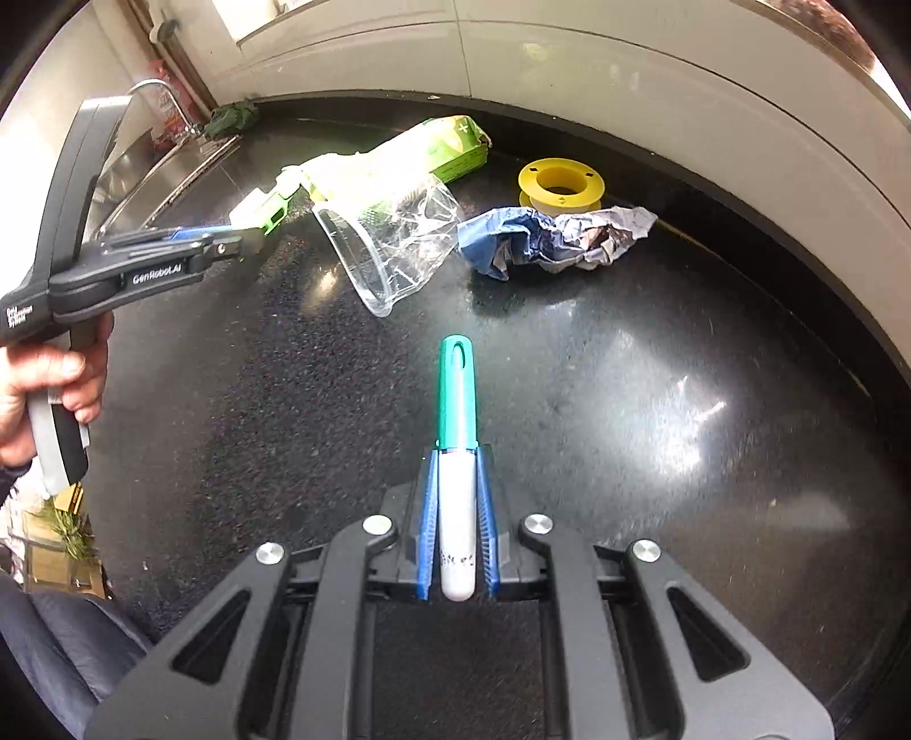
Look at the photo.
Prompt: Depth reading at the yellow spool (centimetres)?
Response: about 20.0 cm

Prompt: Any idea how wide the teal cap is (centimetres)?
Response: about 1.4 cm

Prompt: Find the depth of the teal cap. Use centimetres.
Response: about 12.1 cm

